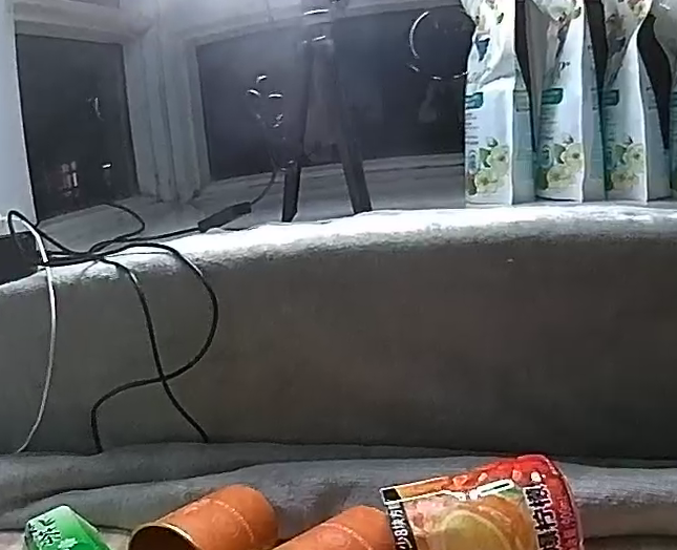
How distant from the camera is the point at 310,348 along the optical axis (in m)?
0.442

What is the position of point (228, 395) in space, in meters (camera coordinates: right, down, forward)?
(-0.081, 0.085, 0.464)

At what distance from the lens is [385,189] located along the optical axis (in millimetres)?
1156

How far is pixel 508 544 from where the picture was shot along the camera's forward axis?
28.5cm

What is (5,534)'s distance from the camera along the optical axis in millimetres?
474

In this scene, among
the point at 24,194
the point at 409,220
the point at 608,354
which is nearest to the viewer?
the point at 608,354

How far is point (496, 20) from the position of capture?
0.526 metres

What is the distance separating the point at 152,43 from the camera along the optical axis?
1.180 metres

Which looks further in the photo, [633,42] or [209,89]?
[209,89]

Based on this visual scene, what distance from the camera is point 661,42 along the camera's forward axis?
1.706ft

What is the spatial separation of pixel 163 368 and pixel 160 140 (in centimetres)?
84.7

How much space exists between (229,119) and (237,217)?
0.739m

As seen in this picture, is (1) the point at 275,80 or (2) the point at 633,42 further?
(1) the point at 275,80

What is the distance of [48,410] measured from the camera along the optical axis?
51.3 cm

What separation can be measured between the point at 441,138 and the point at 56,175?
682mm

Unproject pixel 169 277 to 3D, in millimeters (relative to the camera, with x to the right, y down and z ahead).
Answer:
(-121, -1, 456)

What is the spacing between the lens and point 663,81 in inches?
21.22

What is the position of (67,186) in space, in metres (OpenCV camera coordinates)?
(-0.460, -0.167, 1.032)

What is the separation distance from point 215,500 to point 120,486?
0.416 ft

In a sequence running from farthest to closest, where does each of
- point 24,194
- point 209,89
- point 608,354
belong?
point 209,89 > point 24,194 > point 608,354

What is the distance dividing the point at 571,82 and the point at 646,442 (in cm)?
31.2

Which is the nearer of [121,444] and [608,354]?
[608,354]

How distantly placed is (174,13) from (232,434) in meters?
0.991
